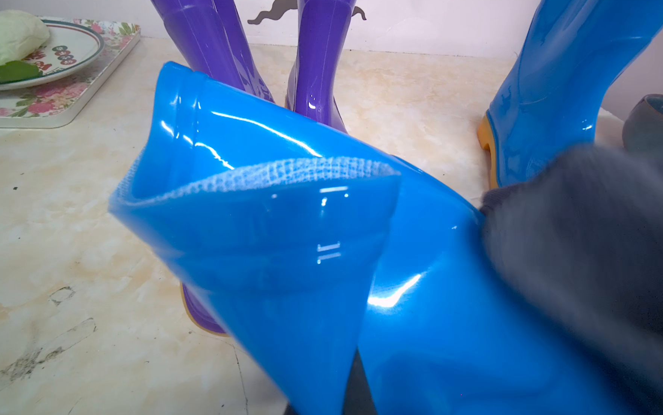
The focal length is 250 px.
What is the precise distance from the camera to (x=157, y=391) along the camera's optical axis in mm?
150

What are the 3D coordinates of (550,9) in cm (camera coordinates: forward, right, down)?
(26.1, 21.9, -18.6)

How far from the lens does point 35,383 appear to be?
0.144 meters

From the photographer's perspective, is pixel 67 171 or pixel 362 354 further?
pixel 67 171

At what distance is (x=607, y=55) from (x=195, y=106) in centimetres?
32.6

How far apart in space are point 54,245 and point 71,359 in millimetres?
96

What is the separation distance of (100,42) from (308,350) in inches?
21.36

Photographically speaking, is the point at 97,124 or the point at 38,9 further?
the point at 38,9

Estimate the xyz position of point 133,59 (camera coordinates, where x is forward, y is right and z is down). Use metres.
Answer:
(0.406, -0.329, -0.228)

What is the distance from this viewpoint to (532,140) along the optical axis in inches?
11.19

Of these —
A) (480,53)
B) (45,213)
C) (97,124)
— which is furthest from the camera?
(480,53)

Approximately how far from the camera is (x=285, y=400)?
15.7cm

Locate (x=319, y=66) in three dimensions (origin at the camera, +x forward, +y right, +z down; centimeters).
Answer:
(19.5, -1.0, -10.2)

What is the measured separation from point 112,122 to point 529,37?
0.504 metres

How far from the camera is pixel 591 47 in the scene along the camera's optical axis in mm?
227

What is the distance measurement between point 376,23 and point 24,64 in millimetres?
599

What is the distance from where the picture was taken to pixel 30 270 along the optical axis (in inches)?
7.15

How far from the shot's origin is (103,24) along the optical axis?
1.483 ft

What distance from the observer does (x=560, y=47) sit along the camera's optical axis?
249mm

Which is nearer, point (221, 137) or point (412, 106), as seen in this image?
point (221, 137)

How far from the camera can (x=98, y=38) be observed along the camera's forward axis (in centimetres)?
38.2

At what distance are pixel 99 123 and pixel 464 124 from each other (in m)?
0.505

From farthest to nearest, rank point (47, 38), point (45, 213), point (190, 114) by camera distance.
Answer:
point (47, 38)
point (45, 213)
point (190, 114)
